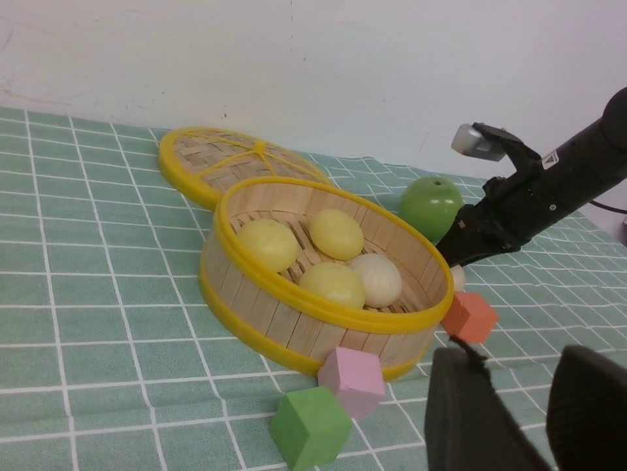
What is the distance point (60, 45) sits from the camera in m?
0.66

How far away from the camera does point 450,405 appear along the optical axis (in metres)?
0.10

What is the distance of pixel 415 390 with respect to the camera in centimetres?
48.2

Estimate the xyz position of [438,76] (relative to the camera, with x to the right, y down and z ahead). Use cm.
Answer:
(18.9, -24.0, 91.1)

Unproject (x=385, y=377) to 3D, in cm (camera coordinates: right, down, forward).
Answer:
(5.6, 11.3, 46.9)

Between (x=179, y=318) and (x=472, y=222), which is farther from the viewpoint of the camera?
(x=472, y=222)

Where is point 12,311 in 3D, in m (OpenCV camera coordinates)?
(-0.205, 0.051, 0.394)

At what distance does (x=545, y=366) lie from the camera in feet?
1.94

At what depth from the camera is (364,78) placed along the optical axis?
855 millimetres

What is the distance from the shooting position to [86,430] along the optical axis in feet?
1.10

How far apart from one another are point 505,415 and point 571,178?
50.0cm

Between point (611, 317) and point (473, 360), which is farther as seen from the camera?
point (611, 317)

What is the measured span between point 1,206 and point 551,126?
92.6 centimetres

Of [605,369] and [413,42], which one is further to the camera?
[413,42]

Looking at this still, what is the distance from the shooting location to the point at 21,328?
0.38 m

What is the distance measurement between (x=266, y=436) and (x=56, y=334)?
0.16 m

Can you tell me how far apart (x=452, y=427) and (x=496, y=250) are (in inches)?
21.07

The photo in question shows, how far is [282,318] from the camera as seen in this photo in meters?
0.44

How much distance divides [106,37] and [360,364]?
485mm

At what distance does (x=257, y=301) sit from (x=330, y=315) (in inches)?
2.27

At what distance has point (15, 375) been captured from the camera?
13.79 inches

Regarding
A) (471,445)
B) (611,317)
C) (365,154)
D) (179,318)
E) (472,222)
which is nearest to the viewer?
(471,445)

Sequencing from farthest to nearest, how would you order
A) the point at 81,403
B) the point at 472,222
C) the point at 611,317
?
the point at 611,317 → the point at 472,222 → the point at 81,403
